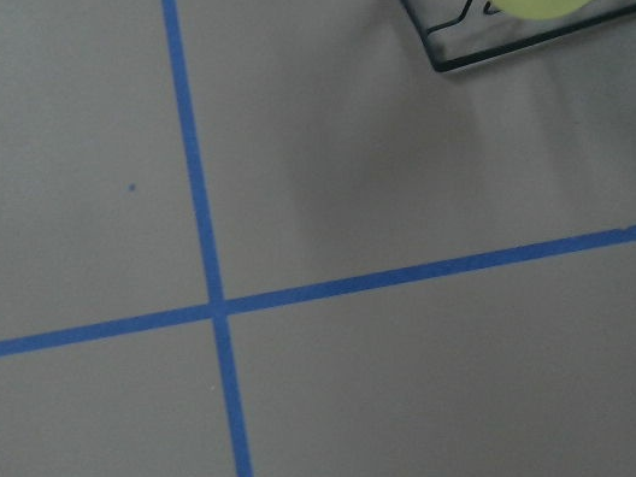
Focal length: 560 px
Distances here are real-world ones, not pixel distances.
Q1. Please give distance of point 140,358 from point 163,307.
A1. about 3.5 cm

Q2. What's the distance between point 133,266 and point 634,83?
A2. about 36.2 cm

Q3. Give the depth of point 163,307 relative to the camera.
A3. about 37.1 cm

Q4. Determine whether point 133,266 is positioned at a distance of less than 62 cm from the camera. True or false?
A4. true

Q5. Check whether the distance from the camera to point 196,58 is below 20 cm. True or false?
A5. false

